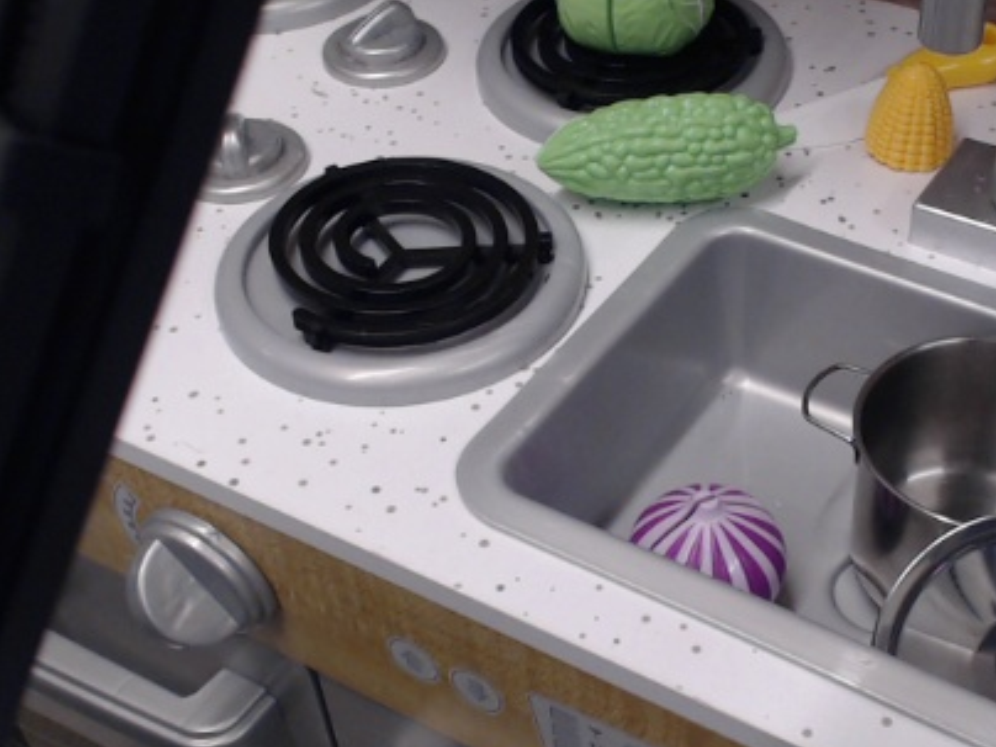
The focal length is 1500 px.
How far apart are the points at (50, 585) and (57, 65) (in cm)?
6.3
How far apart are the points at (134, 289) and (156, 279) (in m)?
0.003
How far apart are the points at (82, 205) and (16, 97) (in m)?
0.012
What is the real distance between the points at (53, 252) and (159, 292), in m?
0.014
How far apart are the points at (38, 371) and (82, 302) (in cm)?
0.9
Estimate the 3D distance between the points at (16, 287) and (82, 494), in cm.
3.0
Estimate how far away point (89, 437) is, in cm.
17.2
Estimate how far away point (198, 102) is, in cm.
16.0
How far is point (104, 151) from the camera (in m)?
0.155
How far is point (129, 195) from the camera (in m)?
0.159
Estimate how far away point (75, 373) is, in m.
0.166
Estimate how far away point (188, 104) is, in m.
0.159
